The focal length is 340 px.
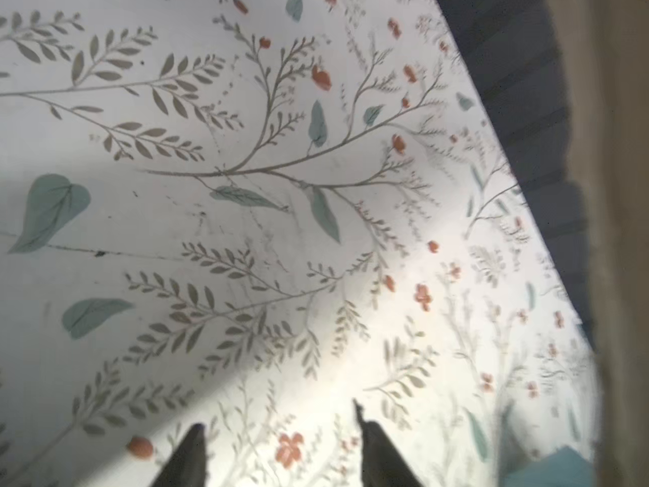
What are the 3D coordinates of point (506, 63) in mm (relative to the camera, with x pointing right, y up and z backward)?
(193, 181, -396)

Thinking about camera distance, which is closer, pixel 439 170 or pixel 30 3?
pixel 30 3

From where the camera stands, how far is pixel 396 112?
270mm

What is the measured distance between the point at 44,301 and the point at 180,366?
0.173 ft

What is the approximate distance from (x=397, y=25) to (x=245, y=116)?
19.7 cm

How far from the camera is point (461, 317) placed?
0.258 m

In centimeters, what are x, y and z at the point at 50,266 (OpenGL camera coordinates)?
(-9.7, -0.8, -10.9)

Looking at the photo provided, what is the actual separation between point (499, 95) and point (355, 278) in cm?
32.7

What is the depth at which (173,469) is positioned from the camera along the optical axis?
0.071m

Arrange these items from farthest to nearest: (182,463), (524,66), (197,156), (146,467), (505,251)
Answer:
(524,66) > (505,251) > (197,156) > (146,467) > (182,463)

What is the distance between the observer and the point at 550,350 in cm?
32.9

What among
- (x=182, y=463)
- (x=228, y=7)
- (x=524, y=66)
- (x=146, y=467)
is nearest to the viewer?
(x=182, y=463)

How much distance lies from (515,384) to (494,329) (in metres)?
0.042

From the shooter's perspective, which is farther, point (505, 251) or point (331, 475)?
point (505, 251)

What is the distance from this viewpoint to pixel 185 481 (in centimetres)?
7.1

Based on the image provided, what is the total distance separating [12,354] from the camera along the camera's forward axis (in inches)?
3.83

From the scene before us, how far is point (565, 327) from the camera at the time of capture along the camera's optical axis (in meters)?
0.361

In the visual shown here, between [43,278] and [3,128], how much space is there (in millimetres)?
53

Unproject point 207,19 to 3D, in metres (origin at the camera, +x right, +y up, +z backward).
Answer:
(-0.064, 0.113, -0.178)

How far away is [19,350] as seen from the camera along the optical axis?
0.098 metres

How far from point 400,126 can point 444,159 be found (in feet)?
0.175

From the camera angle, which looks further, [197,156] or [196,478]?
[197,156]

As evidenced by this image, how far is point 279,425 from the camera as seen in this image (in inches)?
5.91
